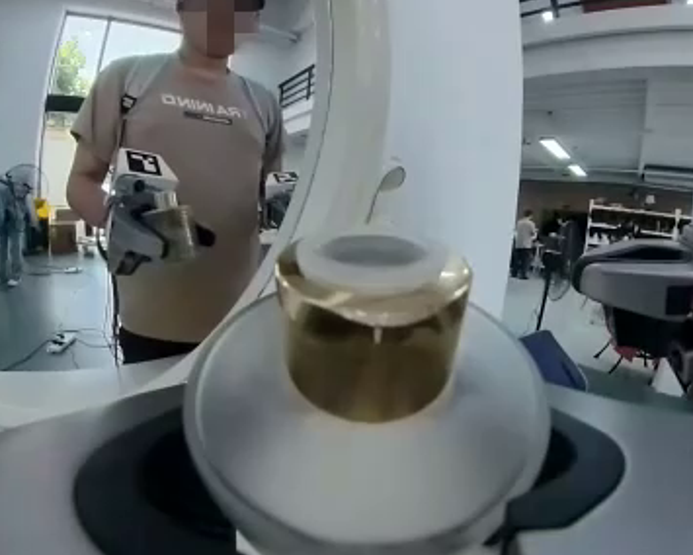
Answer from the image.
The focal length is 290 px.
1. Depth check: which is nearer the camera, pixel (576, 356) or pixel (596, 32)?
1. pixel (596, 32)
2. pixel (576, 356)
1
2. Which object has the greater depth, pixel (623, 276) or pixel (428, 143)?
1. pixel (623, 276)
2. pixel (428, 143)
2
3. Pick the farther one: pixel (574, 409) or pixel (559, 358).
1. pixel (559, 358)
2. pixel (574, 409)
1
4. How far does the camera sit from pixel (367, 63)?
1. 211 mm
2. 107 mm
1
